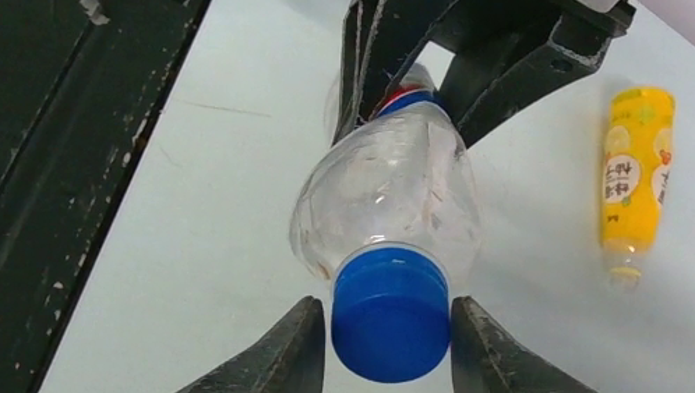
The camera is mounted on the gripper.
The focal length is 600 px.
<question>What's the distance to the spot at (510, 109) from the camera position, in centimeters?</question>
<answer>approx. 22.7cm</answer>
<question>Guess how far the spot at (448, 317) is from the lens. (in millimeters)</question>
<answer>approx. 140mm</answer>
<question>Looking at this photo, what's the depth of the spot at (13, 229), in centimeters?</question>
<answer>approx. 37.2cm</answer>
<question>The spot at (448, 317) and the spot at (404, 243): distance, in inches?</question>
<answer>approx. 1.1in</answer>
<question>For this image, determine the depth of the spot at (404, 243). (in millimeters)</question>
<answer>approx. 160mm</answer>
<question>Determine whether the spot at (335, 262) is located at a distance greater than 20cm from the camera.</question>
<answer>no</answer>
